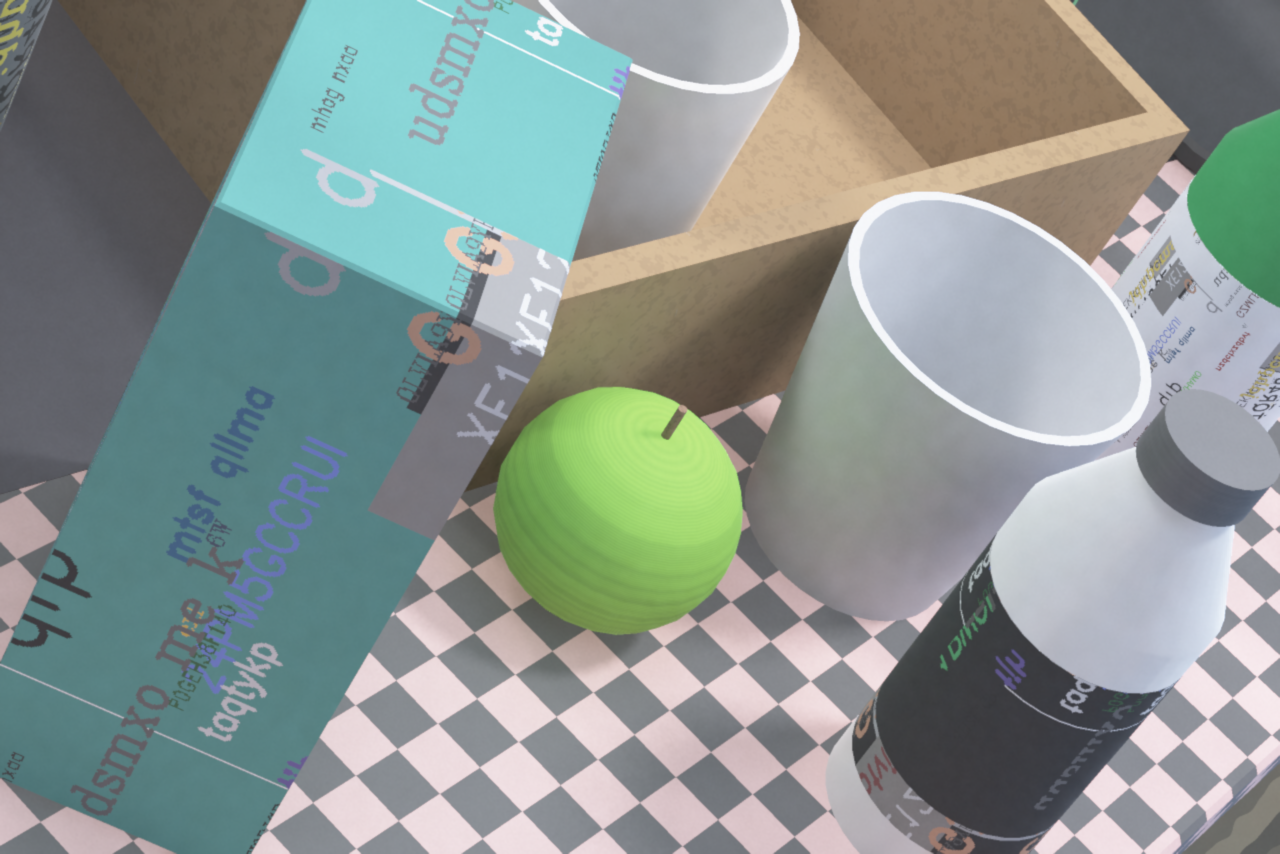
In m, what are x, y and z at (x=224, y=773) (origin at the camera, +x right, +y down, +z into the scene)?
(-0.089, 0.074, 0.689)

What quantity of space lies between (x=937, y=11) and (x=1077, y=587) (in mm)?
307

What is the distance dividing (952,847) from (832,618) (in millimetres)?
89

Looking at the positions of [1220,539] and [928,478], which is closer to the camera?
[1220,539]

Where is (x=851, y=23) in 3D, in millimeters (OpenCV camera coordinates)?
(67, -128, 1018)

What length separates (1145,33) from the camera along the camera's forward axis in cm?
110.3

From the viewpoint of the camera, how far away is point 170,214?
0.85 m

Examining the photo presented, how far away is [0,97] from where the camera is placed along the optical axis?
26.63 inches

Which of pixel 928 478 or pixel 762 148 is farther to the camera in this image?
pixel 762 148

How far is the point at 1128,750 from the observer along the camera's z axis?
2.845ft

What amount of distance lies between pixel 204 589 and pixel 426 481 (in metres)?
0.06

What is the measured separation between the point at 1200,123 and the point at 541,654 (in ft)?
1.27

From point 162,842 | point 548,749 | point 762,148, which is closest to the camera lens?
point 162,842

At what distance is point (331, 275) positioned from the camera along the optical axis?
23.45 inches

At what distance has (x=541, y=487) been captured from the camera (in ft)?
2.55

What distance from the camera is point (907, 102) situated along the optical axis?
1008 mm

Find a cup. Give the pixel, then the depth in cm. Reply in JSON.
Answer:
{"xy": [902, 451], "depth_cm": 80.6}

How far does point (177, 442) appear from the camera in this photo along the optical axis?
629 millimetres
